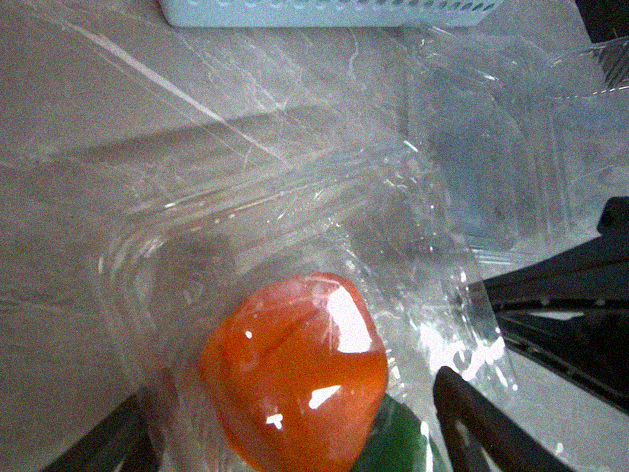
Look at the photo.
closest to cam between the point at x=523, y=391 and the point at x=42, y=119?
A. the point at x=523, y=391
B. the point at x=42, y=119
B
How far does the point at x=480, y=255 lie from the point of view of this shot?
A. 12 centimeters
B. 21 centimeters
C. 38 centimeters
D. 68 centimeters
B
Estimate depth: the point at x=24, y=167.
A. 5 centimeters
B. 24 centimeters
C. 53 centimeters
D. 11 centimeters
D
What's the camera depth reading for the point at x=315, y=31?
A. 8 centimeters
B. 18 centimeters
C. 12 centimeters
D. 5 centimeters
B
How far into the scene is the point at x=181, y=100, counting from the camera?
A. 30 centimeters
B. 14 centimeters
B
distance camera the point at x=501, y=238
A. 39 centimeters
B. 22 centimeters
B
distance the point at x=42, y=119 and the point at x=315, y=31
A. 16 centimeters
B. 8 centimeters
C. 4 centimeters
A
